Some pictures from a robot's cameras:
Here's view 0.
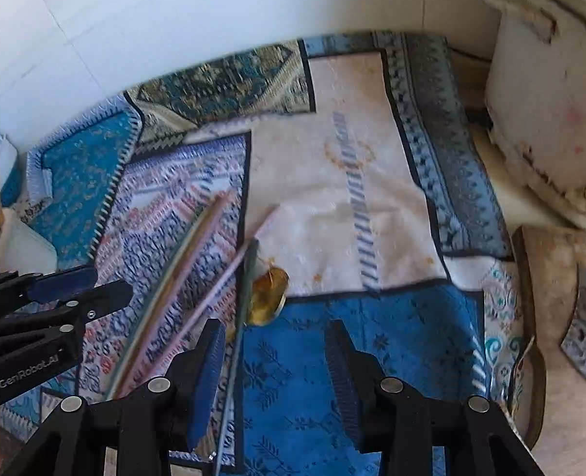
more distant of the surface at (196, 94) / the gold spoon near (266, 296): The surface at (196, 94).
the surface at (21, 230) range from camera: 23 cm.
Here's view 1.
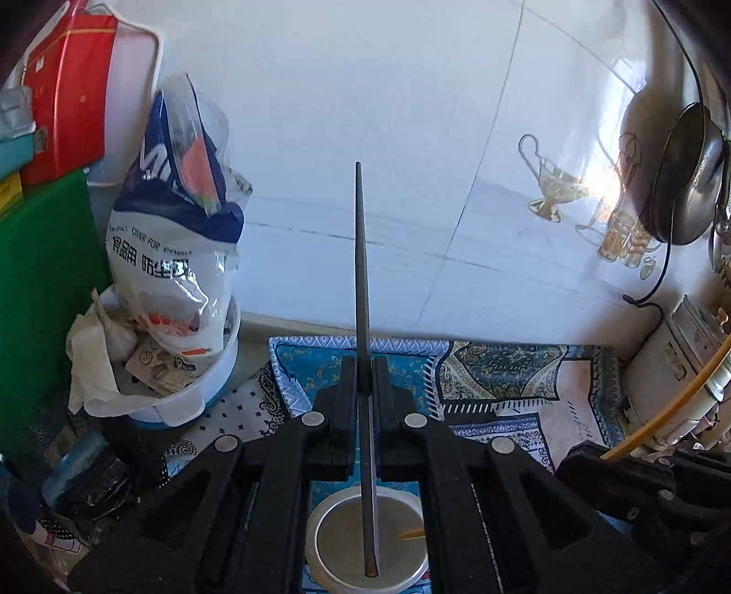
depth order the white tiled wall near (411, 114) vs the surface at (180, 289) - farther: The white tiled wall near (411, 114).
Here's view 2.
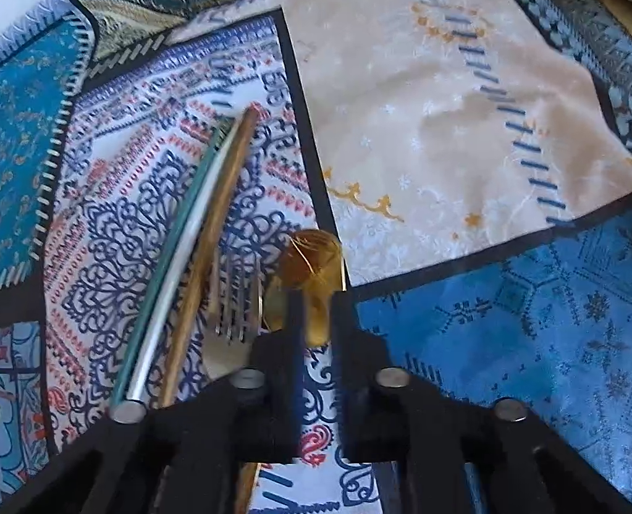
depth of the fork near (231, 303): 16 cm.
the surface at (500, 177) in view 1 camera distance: 23 cm.
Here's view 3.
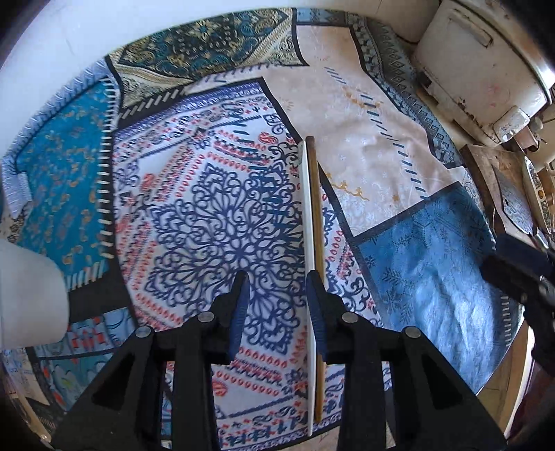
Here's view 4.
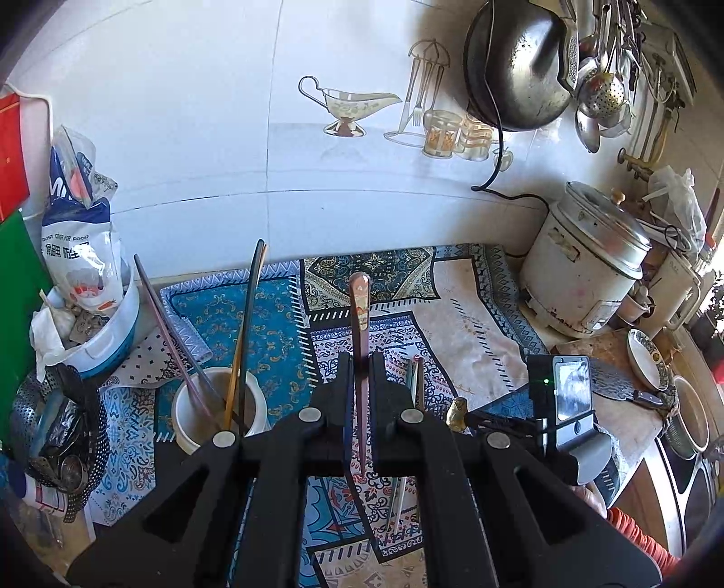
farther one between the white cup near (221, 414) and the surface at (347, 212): The surface at (347, 212).
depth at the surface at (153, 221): 30 cm.
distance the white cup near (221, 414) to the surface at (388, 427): 23 cm.
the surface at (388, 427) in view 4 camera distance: 7 cm.
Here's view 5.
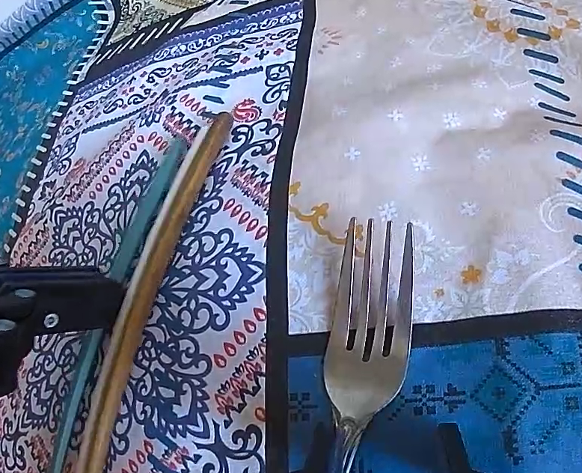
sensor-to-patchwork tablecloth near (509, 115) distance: 15 cm.
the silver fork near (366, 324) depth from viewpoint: 13 cm.
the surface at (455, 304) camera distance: 13 cm.
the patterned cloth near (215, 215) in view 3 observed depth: 15 cm.
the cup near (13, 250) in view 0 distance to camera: 21 cm.
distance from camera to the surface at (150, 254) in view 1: 16 cm.
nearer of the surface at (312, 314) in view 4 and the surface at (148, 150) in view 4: The surface at (148, 150) in view 4.
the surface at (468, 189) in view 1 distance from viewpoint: 25 cm.
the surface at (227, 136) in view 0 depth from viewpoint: 32 cm.
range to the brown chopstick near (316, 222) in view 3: 15 cm.
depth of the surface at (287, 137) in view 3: 17 cm.
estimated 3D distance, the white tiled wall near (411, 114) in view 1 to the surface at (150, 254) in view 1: 24 cm.
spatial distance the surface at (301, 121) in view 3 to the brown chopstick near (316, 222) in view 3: 10 cm.
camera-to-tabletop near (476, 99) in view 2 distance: 17 cm.
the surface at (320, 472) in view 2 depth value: 13 cm.
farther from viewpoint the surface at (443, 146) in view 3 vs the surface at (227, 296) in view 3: The surface at (443, 146) in view 3.
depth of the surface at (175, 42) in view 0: 29 cm.
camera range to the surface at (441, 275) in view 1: 31 cm.
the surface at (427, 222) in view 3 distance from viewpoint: 16 cm.
